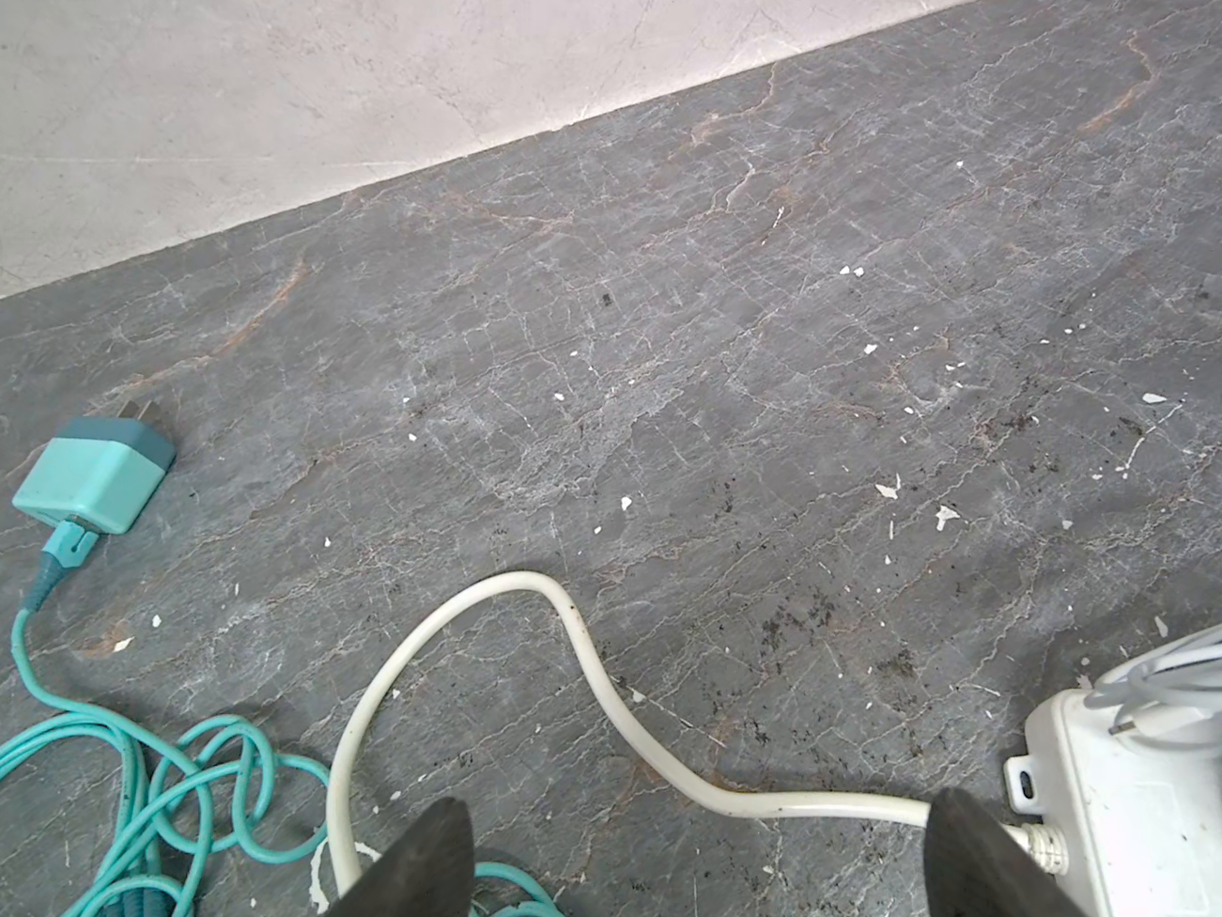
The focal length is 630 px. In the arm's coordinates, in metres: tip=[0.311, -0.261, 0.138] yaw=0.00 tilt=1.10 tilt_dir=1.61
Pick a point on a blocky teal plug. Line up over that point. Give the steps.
Blocky teal plug: at (101, 467)
Going straight down, the gripper lands at: (732, 908)
Error right in the image ≈ -0.279 m
Error up in the image ≈ 0.156 m
Image right, in the arm's axes = (cos(yaw), sin(yaw)) = (cos(0.00), sin(0.00)) = (1.000, 0.000)
Image up, in the arm's axes = (-sin(yaw), cos(yaw)) = (0.000, 1.000)
Move = error right · image right + error up · image up = -0.279 · (1.000, 0.000) + 0.156 · (0.000, 1.000) = (-0.279, 0.156) m
New position = tip + move = (0.311, -0.261) + (-0.279, 0.156) = (0.032, -0.105) m
Length of the move = √((-0.279)² + 0.156²) = 0.320 m
Lined up before moving (within 0.02 m)? 0.320 ≥ 0.02, so no
